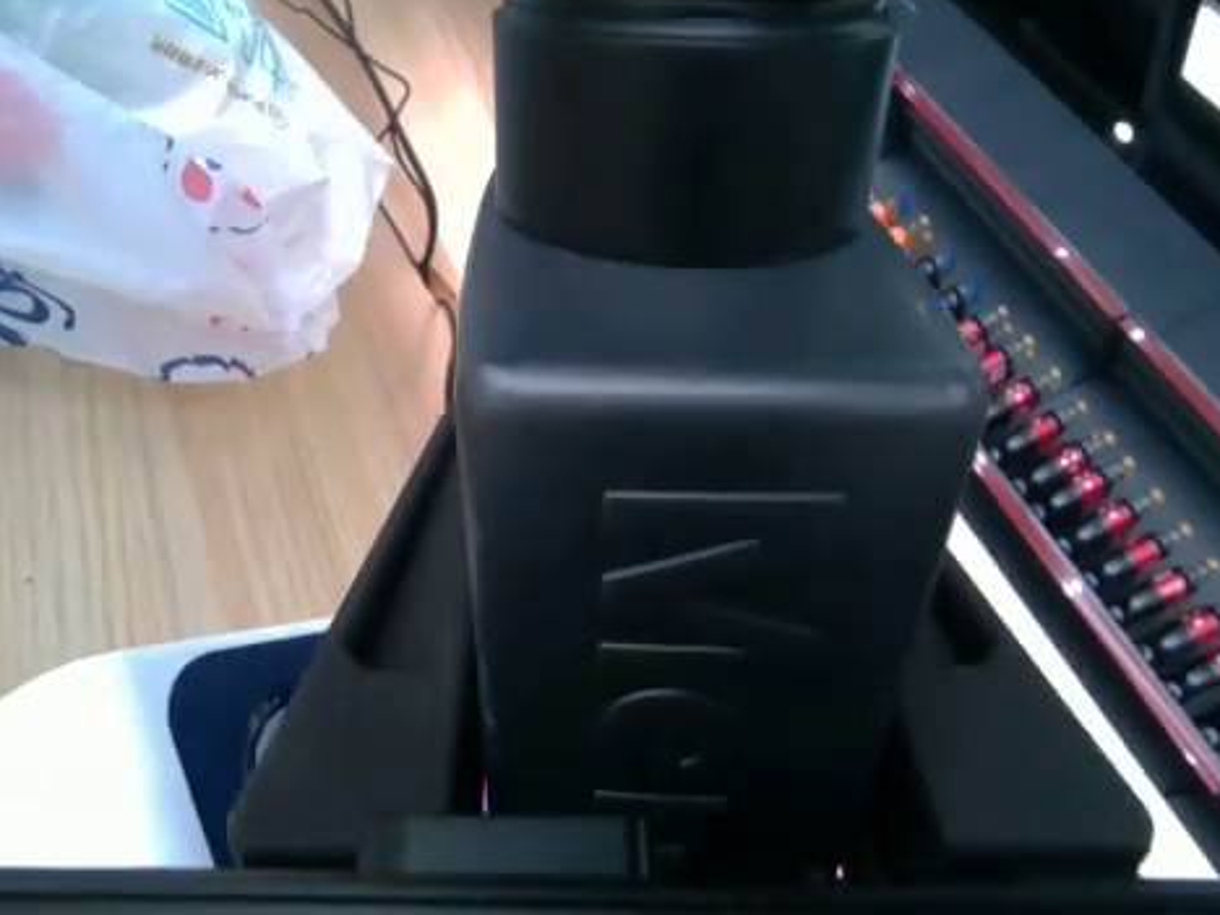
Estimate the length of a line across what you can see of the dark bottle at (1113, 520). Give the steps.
Actual size ≈ 29.6 cm
Edge pixels: (1071, 554), (1150, 491)
Apparent size = sqrt((1150 - 1071)^2 + (554 - 491)^2) = 101 px
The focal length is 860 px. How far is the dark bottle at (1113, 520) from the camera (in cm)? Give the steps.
Depth = focal length * actual size / apparent size = 860 * 29.6 / 101 = 252.0 cm
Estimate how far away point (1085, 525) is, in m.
2.404
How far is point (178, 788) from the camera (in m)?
0.112
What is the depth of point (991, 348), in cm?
273.9
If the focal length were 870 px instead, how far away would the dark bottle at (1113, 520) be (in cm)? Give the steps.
Depth = focal length * actual size / apparent size = 870 * 29.6 / 101 = 255.0 cm
